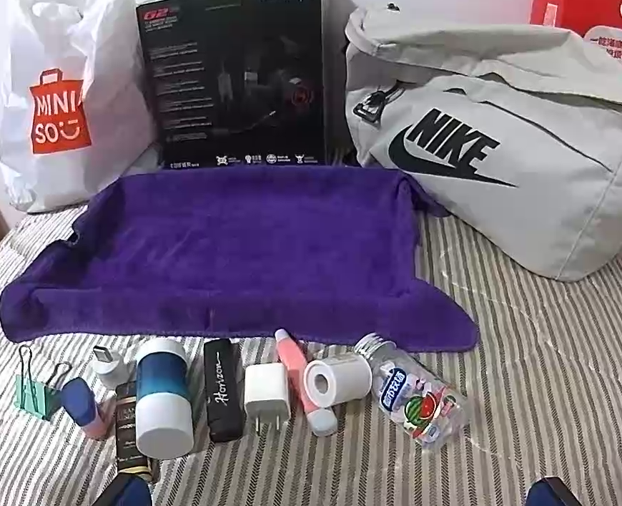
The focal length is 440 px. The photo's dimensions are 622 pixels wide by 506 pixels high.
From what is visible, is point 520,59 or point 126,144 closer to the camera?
point 520,59

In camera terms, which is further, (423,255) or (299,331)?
(423,255)

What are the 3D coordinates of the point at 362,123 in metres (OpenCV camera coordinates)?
(0.055, -0.146, 0.476)

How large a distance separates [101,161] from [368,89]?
324 millimetres

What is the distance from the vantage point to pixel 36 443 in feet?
0.83

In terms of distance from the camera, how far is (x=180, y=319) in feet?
1.04

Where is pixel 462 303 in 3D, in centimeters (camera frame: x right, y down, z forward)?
(12.0, 3.8, 33.5)

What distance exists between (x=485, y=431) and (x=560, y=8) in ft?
1.37

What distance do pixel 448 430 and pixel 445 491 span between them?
3.6 centimetres

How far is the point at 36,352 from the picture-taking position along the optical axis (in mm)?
328

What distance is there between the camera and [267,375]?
0.26m

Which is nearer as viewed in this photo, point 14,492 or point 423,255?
point 14,492

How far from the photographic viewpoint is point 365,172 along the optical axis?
0.45 metres

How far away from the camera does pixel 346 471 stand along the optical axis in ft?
0.75

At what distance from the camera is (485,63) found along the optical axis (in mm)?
377

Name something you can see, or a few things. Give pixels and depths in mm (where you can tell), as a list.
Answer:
- white-and-blue cylinder (161, 394): 242 mm
- black box (224, 391): 269 mm
- pink tube (299, 373): 275 mm
- mint binder clip (33, 391): 274 mm
- clear bottle (417, 399)
- purple towel (229, 243): 414 mm

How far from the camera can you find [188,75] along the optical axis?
477 millimetres

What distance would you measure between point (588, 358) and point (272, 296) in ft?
0.79
